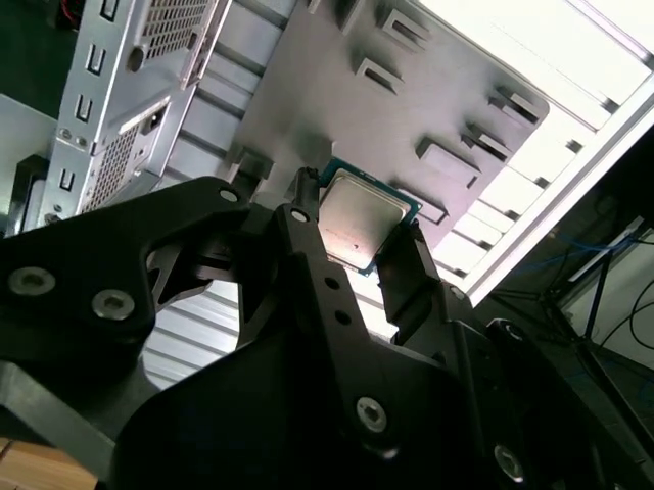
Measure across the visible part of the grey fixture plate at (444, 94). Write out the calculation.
Actual span ≈ 21.4 cm
Edges: (269, 65), (498, 171)
Span in the image = sqrt((498 - 269)^2 + (171 - 65)^2) = 252 px
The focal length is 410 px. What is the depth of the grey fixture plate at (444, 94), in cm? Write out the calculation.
Distance from the camera = focal length * actual span / span in the image = 410 * 21.4 / 252 = 34.8 cm
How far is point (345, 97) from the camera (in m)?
0.33
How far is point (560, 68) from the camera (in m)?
0.32
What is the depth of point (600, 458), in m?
0.08
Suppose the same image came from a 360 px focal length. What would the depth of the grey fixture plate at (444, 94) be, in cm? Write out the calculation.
Distance from the camera = focal length * actual span / span in the image = 360 * 21.4 / 252 = 30.6 cm
